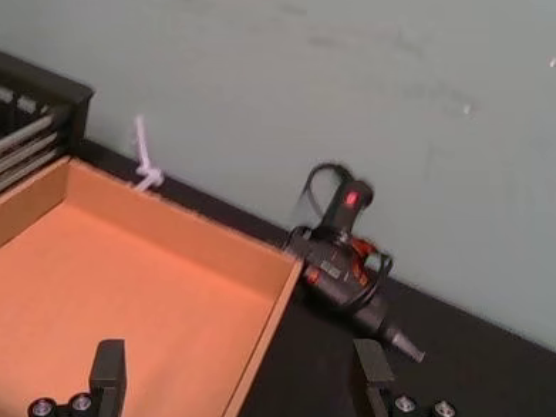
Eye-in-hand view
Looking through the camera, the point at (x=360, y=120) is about 44.9 cm away.
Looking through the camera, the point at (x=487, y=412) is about 39.1 cm away.
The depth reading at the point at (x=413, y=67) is 42.0 cm.
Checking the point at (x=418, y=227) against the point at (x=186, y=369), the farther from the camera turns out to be the point at (x=418, y=227).
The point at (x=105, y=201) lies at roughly 42.4 cm from the camera.
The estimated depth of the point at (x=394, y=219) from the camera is 47.7 cm.
